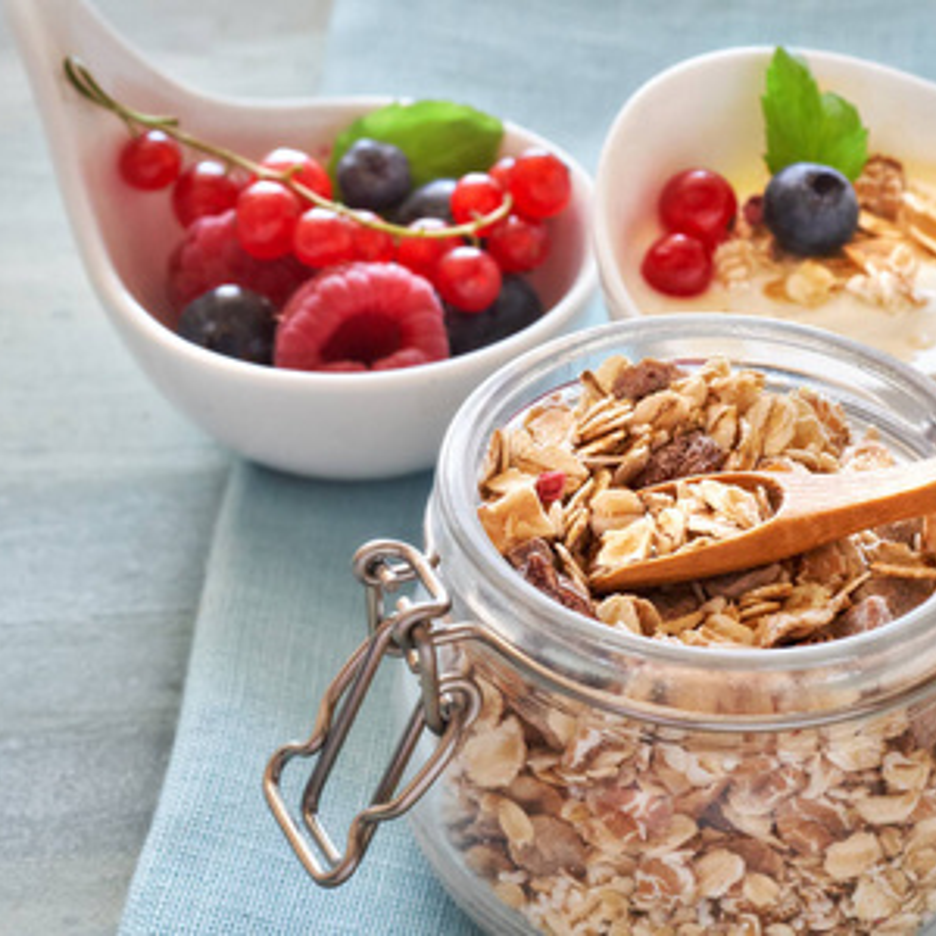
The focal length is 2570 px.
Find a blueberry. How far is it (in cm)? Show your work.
Position in the image: (232, 326)
Edges: (182, 310), (273, 338)
Apparent span = √((273 − 182)² + (338 − 310)²) = 95 px
Physical span ≈ 1.4 cm
Distance from the camera = focal length × physical span ÷ apparent span = 2570 × 1.4 ÷ 95 = 37.9 cm
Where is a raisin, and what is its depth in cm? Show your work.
Position in the image: (681, 460)
Edges: (638, 478), (719, 447)
Apparent span = √((719 − 638)² + (478 − 447)²) = 87 px
Physical span ≈ 1.0 cm
Distance from the camera = focal length × physical span ÷ apparent span = 2570 × 1.0 ÷ 87 = 29.5 cm
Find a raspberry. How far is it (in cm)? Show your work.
Position in the image: (363, 322)
Edges: (279, 329), (441, 313)
Apparent span = √((441 − 279)² + (329 − 313)²) = 163 px
Physical span ≈ 2.4 cm
Distance from the camera = focal length × physical span ÷ apparent span = 2570 × 2.4 ÷ 163 = 37.8 cm
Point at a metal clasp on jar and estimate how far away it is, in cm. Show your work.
Position in the image: (347, 703)
Edges: (319, 881), (429, 560)
Apparent span = √((429 − 319)² + (881 − 560)²) = 339 px
Physical span ≈ 3.9 cm
Distance from the camera = focal length × physical span ÷ apparent span = 2570 × 3.9 ÷ 339 = 29.6 cm
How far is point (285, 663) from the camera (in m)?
0.37
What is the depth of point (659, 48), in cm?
49.2
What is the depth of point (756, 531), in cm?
29.4
